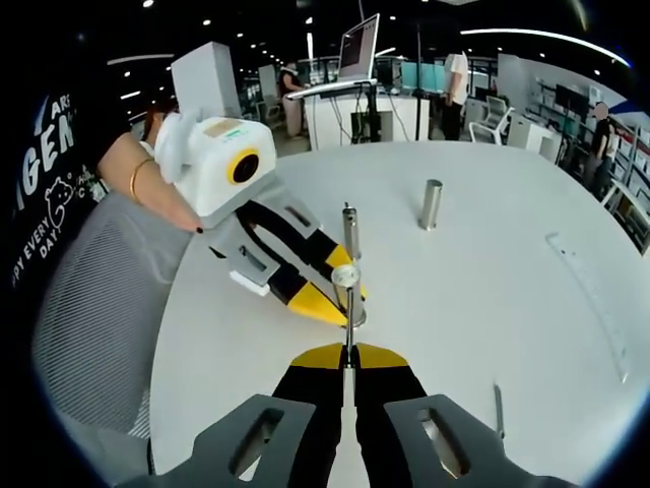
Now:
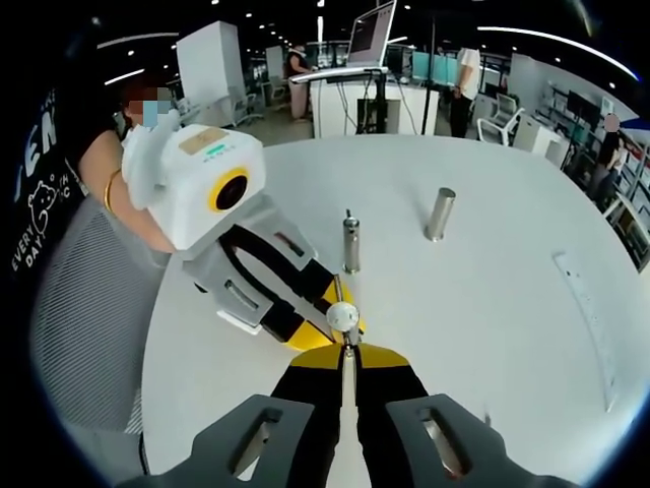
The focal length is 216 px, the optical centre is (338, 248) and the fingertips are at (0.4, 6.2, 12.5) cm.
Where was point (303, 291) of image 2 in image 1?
[309, 259]
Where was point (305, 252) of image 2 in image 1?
[311, 223]
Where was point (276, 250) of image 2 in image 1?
[286, 221]
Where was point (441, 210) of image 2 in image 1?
[431, 200]
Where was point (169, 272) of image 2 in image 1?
[184, 262]
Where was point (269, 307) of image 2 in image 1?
[276, 269]
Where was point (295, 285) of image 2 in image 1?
[301, 253]
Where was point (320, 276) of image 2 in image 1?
[324, 243]
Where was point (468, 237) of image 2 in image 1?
[460, 224]
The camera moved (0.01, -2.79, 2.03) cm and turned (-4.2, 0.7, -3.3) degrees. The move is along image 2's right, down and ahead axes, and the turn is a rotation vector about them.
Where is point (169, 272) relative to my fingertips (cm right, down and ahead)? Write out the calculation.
Match in image 1: (184, 262)
Lens distortion: too large to triangulate
Depth by eye ~ 22.4 cm
Right of the camera ~ -22.9 cm
Down from the camera ~ 3.3 cm
From the fingertips = (right, down, depth) - fingertips = (-22.9, 3.3, 22.4) - (0.4, 6.2, 12.5) = (-23.3, -2.9, 9.9) cm
Between the fingers? no
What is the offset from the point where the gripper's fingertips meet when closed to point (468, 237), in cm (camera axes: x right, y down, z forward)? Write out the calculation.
Match in image 1: (460, 224)
Lens distortion: significant, but it mostly cancels in the depth
Corrected for the turn = (460, 224) rotated by (4.2, -0.7, 3.3) degrees = (459, 215)
Shift in y = 215 - 237 = -22 px
Pixels from centre = 215 - 248 = -33 px
Depth = (focal length * move down - pixels from centre * move ahead) / shift = (216 * (-2.79) - (-33) * 2.03) / (-22) = (-602.64 - (-66.99)) / (-22) = -535.65 / (-22) = 24.3 cm
Right of the camera ~ 16.8 cm
Down from the camera ~ -1.4 cm
From the fingertips = (right, down, depth) - fingertips = (16.8, -1.4, 24.3) - (0.4, 6.2, 12.5) = (16.4, -7.6, 11.8) cm
Between the fingers? no
